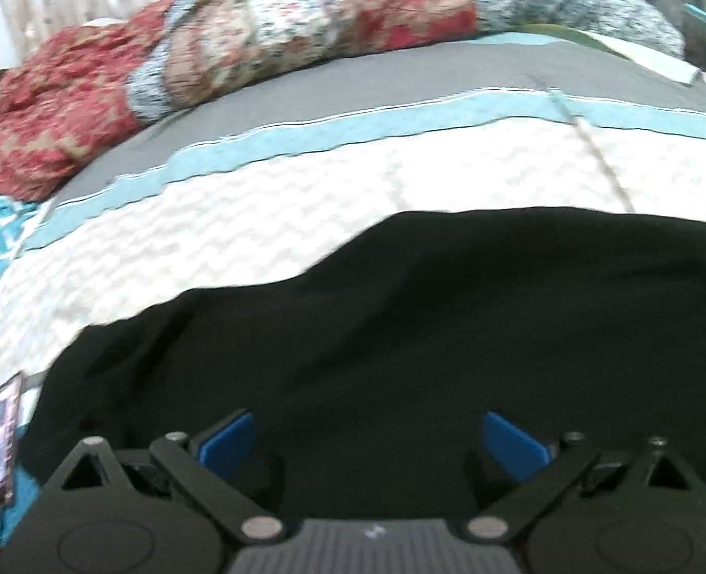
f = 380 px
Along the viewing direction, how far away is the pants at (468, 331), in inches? 7.2 in from the camera.
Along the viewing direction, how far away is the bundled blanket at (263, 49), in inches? 21.4 in from the camera.
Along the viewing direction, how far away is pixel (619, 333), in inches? 6.4 in from the camera.
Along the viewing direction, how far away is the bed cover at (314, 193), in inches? 13.4 in from the camera.
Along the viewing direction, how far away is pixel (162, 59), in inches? 22.0 in from the camera.
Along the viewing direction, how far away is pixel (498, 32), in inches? 22.3 in from the camera.
